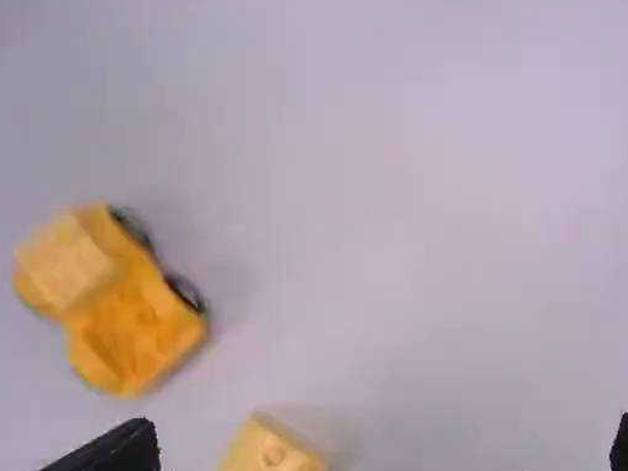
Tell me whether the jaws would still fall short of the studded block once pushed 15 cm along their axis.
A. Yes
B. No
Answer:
B
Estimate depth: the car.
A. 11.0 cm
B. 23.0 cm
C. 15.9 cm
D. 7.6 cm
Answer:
B
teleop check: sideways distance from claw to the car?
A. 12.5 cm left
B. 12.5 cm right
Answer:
A
